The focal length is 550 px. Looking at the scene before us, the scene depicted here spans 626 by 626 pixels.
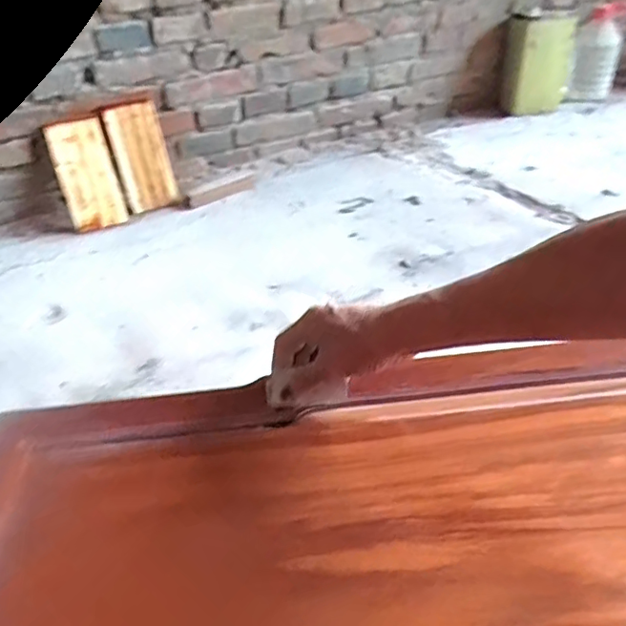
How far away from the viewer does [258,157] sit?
1.701m

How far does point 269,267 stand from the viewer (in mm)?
1213

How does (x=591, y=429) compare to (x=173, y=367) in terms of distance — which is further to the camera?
(x=173, y=367)

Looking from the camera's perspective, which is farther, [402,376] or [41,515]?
[402,376]

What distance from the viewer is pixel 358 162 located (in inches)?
63.35

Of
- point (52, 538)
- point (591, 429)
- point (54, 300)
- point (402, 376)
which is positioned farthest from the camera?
point (54, 300)

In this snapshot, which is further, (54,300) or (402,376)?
(54,300)

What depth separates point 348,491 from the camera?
0.450 m

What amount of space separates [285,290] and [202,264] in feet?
0.787

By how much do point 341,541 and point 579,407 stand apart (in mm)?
247

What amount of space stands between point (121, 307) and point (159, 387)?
28.6cm

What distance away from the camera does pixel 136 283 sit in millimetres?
1174

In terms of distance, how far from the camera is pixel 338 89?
5.849 feet

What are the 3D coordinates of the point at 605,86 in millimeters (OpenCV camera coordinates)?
(1044, -809, 1969)

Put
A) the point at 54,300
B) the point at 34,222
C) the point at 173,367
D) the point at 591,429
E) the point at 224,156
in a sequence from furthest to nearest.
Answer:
the point at 224,156 → the point at 34,222 → the point at 54,300 → the point at 173,367 → the point at 591,429

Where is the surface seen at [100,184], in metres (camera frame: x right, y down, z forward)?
(-0.546, -0.330, 1.419)

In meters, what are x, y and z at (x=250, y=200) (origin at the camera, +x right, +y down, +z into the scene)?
(-0.163, -0.293, 1.439)

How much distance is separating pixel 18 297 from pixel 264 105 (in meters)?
0.911

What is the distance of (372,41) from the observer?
1.776 meters

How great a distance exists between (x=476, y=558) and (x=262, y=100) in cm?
150.5

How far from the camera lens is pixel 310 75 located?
1713mm

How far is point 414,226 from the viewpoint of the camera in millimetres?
1286

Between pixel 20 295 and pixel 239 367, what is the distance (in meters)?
0.536
